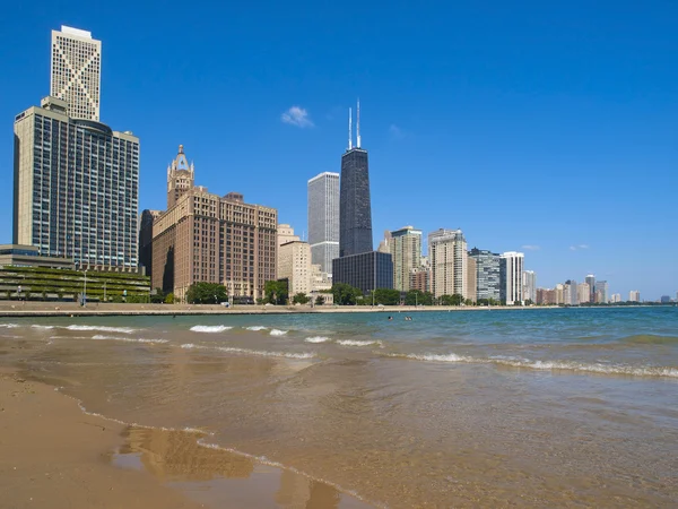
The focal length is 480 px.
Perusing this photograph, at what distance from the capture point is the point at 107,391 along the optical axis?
46.7 ft

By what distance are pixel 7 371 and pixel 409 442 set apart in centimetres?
1724

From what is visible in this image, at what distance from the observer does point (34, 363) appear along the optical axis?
854 inches

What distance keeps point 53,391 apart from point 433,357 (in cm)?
1539

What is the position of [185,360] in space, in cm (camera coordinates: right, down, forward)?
(-721, 498, 2264)

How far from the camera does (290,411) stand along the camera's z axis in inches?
451

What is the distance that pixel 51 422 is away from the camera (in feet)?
33.5

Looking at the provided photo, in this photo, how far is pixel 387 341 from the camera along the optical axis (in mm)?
33656

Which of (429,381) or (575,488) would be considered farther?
(429,381)

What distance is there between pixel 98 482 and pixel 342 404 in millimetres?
6598

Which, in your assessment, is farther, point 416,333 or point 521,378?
point 416,333

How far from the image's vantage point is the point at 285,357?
2364 centimetres

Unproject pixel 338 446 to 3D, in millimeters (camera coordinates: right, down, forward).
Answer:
(-10, 3447, 8648)

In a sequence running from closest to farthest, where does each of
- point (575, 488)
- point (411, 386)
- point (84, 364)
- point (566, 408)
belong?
1. point (575, 488)
2. point (566, 408)
3. point (411, 386)
4. point (84, 364)

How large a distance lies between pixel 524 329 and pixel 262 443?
133ft

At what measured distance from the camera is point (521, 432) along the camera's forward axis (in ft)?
31.1

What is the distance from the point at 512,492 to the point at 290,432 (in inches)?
176

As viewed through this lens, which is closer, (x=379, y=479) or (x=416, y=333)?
(x=379, y=479)

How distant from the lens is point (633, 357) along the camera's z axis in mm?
21453

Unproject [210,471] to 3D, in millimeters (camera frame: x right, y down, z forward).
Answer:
(-1959, 3305, 7340)

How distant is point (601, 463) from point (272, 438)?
5703 millimetres

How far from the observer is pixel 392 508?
6062 millimetres

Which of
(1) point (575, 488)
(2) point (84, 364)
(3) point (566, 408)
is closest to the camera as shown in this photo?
(1) point (575, 488)
